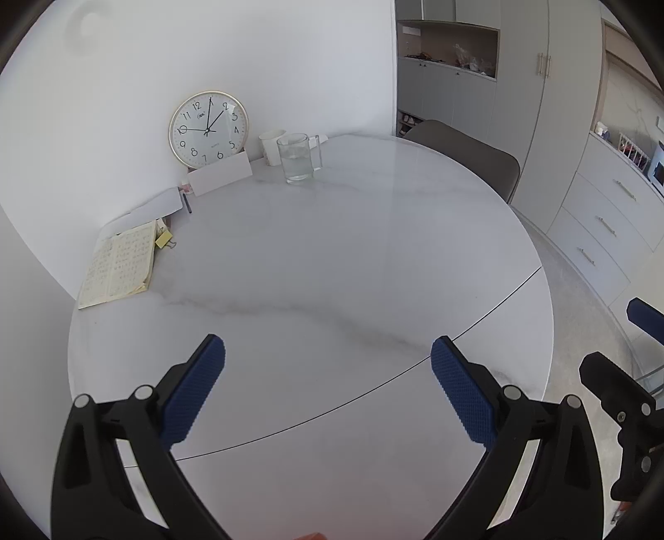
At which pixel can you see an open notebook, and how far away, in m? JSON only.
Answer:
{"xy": [118, 266], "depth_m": 0.509}

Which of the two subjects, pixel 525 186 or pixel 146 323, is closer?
pixel 146 323

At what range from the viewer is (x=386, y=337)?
38.0cm

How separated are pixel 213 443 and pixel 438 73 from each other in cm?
268.9

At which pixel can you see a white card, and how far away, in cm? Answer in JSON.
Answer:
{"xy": [220, 175], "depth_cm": 69.1}

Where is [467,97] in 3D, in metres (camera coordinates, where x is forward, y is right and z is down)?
(1.524, 1.158, -1.433)

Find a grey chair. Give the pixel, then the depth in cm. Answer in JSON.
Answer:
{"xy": [468, 157], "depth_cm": 68.3}

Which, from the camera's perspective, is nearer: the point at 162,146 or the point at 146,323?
the point at 146,323

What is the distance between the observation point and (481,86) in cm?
133.4

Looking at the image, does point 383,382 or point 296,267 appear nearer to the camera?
point 383,382

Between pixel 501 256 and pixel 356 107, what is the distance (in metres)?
0.76

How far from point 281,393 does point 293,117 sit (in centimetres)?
83.2

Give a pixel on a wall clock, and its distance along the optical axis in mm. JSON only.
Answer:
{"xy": [208, 129], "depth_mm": 635}

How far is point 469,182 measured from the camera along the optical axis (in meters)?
0.63

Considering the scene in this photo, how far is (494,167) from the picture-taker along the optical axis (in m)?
0.61

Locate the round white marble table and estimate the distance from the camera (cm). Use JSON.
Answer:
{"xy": [332, 258], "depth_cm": 49.0}

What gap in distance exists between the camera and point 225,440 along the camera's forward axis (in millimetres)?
290

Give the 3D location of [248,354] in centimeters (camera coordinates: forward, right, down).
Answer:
(37.9, -12.7, 13.3)

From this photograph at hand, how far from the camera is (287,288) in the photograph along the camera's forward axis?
17.94 inches

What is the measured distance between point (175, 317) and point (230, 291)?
0.13 m

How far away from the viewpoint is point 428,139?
0.78 m

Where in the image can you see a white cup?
[272, 145]

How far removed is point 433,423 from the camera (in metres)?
0.29
